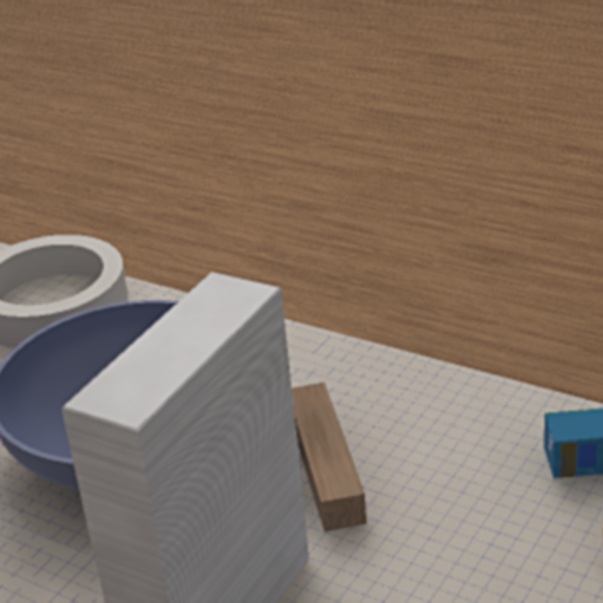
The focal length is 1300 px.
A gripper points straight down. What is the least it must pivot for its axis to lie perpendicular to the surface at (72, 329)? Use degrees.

82 degrees

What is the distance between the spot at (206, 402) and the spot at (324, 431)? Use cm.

18cm

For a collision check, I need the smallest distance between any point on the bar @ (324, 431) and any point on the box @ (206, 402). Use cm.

2cm

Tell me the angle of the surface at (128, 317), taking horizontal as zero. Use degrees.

81 degrees

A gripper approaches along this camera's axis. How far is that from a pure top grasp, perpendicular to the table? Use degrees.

58 degrees

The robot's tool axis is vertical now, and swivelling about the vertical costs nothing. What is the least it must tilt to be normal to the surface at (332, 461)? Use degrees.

0 degrees

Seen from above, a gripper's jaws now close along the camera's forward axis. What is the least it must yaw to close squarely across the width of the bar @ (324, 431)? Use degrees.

79 degrees

